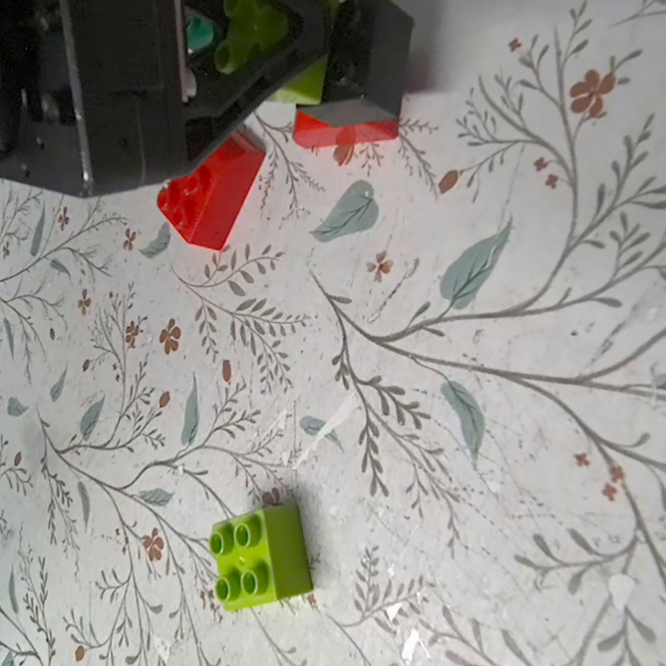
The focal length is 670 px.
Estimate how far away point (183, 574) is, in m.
0.314
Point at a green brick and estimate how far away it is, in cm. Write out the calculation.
Pixel: (261, 556)
Edges: (216, 567), (305, 546)
Size in pixels = √((305 − 216)² + (567 − 546)²) = 91 px
True size ≈ 3.6 cm
Depth = focal length × true size / size in pixels = 670 × 3.6 / 91 = 26.5 cm
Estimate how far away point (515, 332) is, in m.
0.211
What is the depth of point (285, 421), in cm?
27.7
